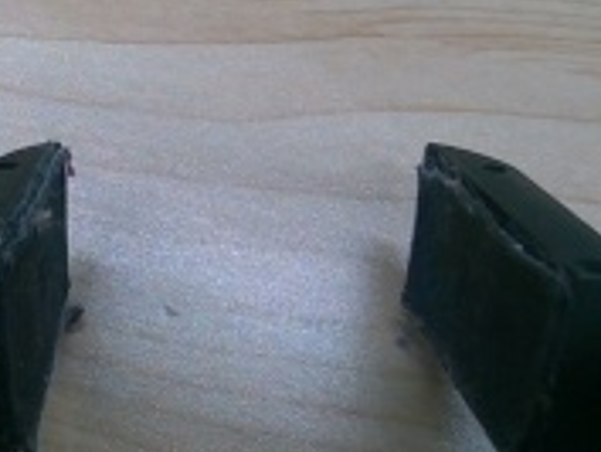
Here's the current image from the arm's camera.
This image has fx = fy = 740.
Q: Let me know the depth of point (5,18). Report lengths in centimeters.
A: about 12.4 cm
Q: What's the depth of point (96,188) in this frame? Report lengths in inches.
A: about 4.4 in
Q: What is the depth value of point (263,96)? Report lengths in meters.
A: about 0.125 m
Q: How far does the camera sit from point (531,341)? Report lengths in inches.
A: about 2.9 in
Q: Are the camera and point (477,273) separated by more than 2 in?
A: yes
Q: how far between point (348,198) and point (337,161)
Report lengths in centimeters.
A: about 0.7 cm
